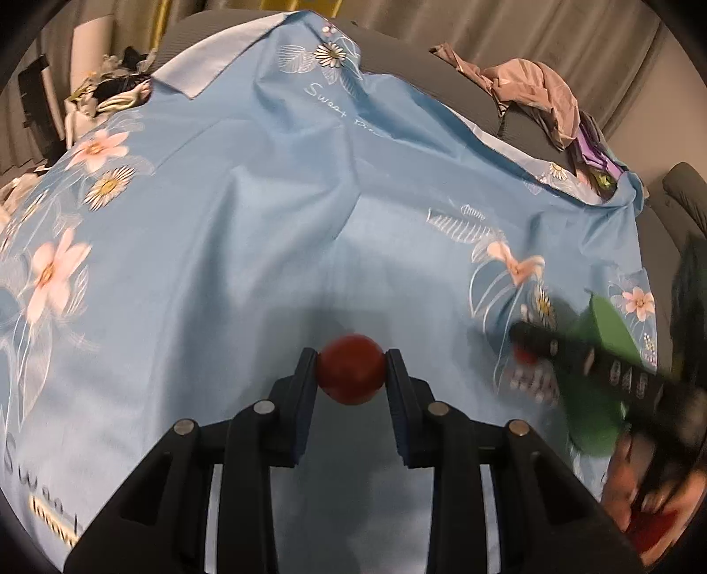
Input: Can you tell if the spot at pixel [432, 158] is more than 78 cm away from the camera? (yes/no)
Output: no
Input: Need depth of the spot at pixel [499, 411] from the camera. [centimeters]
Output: approximately 18.6 cm
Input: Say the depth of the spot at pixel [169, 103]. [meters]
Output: approximately 0.310 m
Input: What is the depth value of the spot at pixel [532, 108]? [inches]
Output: approximately 16.9 in
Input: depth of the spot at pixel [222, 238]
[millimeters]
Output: approximately 178 mm
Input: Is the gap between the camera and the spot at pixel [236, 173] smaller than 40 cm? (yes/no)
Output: yes
